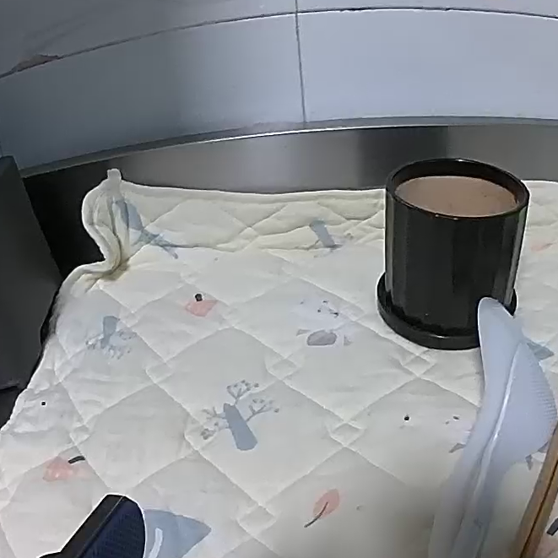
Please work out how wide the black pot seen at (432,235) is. around 0.095 m
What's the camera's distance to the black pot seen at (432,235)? around 0.334 m
